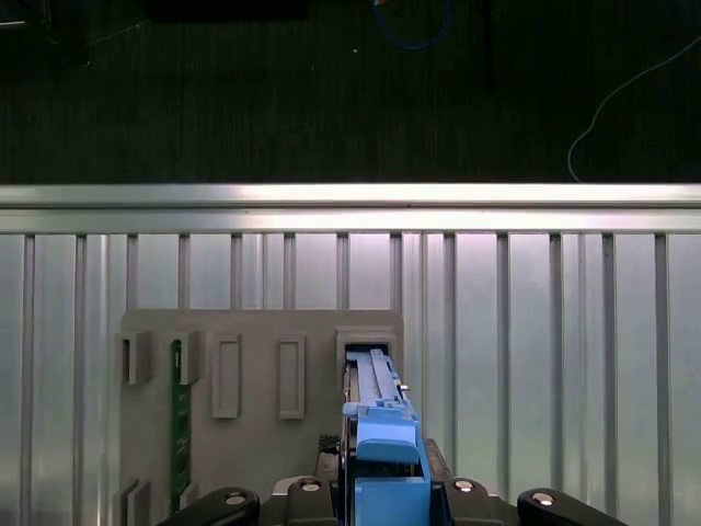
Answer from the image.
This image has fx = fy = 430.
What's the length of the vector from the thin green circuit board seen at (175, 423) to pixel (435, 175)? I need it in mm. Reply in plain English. 980 mm
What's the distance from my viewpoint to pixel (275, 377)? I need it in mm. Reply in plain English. The depth is 310 mm.
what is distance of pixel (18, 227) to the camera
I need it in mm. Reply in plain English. Around 324 mm.
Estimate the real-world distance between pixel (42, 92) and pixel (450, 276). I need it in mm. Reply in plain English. Approximately 1325 mm.
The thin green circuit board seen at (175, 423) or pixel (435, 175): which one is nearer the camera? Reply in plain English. Looks like the thin green circuit board seen at (175, 423).
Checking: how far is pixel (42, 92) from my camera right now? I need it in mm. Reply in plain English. The camera is 1159 mm from pixel (42, 92).
